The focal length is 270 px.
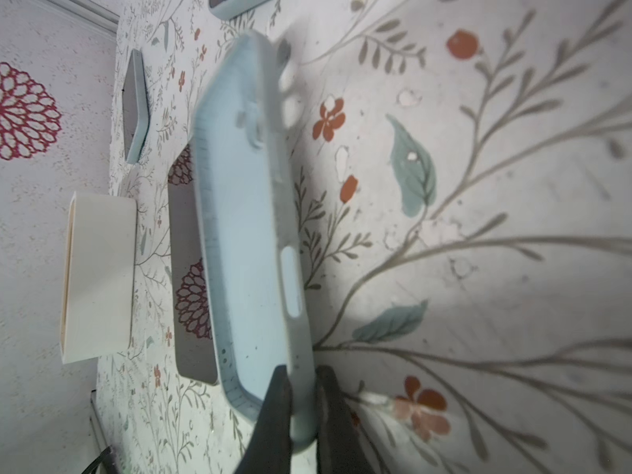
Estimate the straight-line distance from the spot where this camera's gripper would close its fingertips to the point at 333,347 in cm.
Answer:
1.5

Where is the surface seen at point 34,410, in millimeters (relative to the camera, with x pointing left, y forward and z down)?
(510, 460, 293)

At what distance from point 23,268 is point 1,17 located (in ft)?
1.437

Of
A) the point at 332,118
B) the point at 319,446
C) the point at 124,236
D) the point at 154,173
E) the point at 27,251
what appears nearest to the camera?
the point at 319,446

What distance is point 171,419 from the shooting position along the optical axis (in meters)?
0.208

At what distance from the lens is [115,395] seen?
1.170 ft

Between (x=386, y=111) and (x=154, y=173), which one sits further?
(x=154, y=173)

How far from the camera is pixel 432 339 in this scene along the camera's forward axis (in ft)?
0.250

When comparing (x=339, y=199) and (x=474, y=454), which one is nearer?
(x=474, y=454)

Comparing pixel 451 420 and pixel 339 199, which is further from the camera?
pixel 339 199

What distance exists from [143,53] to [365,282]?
0.437m

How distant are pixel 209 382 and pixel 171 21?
1.066 ft

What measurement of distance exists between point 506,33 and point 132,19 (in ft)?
1.871

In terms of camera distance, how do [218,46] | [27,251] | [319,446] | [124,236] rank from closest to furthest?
[319,446] → [218,46] → [124,236] → [27,251]

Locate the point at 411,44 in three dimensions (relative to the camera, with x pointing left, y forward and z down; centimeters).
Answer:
(-3.0, 8.4, -5.7)

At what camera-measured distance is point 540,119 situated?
62 mm

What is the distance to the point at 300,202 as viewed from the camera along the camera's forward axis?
11.6 cm

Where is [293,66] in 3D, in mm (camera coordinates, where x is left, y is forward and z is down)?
(11, 124, -75)

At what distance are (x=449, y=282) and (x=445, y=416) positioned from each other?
33 mm

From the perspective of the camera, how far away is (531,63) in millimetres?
64

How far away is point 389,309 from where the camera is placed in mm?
86

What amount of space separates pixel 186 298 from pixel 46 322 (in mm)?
534

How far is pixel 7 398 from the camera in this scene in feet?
1.436

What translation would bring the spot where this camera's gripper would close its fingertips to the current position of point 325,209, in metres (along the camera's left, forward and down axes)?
(-0.007, 0.010, -0.059)

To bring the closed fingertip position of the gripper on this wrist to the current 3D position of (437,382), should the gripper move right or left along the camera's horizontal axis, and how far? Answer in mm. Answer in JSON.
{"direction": "right", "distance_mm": 37}

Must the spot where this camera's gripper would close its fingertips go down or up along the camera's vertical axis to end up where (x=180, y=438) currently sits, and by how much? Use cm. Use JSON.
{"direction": "down", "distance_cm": 9.1}

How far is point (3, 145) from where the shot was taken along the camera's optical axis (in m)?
0.452
